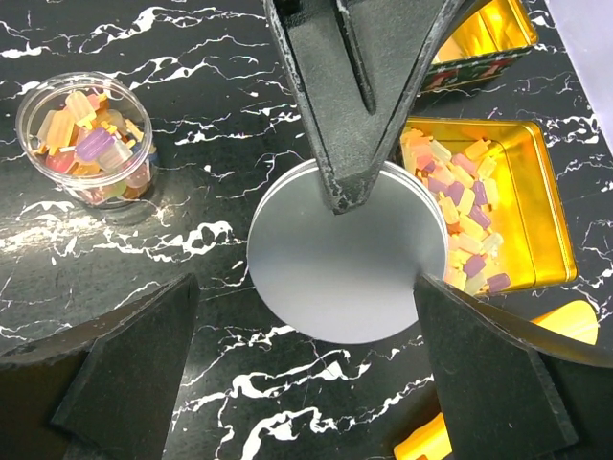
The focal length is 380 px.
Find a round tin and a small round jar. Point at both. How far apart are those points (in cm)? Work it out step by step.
Round tin: at (335, 275), depth ~ 16.2 cm
Small round jar: at (83, 126), depth ~ 27.6 cm
Offset across the image ~ 20.4 cm
Depth offset = 27.6 - 16.2 = 11.4 cm
Distance = sqrt(offset across the image**2 + depth offset**2) = sqrt(20.4**2 + 11.4**2) = 23.4 cm
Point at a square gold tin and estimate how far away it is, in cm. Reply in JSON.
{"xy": [534, 254], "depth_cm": 39.4}
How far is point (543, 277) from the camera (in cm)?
38.2
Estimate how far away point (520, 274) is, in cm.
39.6
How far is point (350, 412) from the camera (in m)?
0.322
